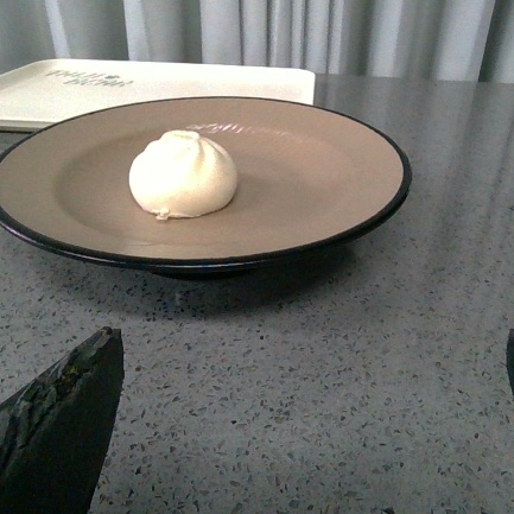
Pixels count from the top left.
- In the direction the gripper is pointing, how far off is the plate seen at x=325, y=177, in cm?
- Approx. 18.4 centimeters.
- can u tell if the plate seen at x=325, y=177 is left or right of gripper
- right
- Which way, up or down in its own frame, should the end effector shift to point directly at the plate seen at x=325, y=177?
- Down.
